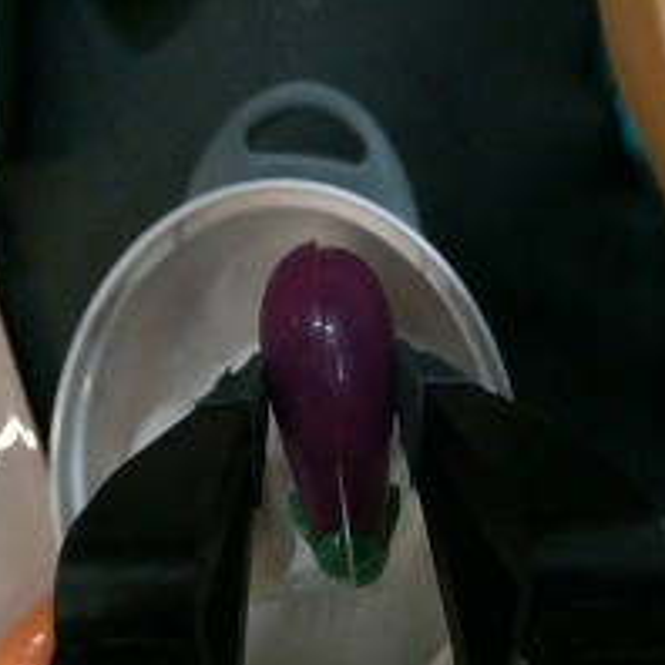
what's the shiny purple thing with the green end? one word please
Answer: eggplant
the depth at the glossy purple eggplant @ 327,374 (cm)? Round it.
Answer: 12 cm
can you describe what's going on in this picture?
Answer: a black gripper is holding a glossy purple toy-looking eggplant over a white container with a grey handle. the container sits on a dark surface, and bits of orange objects show at the edges of the view.
Depth to the small white handled bowl @ 122,340, please. Answer in cm. Round it.
Answer: 14 cm
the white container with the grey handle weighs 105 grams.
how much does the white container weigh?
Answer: the white container weighs 105 grams.
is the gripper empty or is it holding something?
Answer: it's holding something between its two jaws.
